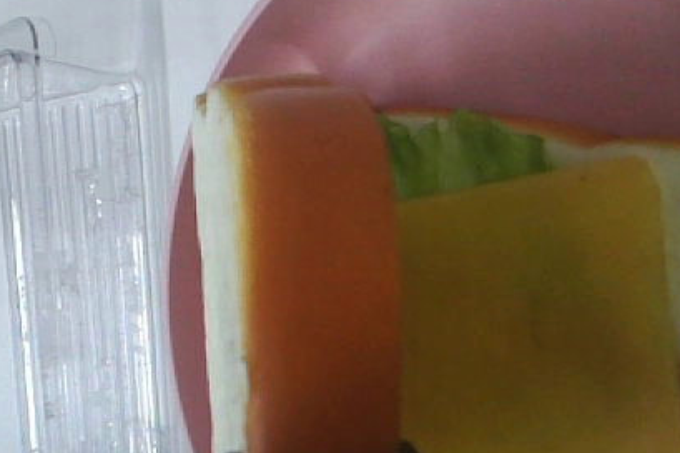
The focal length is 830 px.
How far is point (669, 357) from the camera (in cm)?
15.5
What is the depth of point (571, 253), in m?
0.165
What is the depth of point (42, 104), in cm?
28.4
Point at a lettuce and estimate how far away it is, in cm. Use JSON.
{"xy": [458, 150], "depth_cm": 19.0}
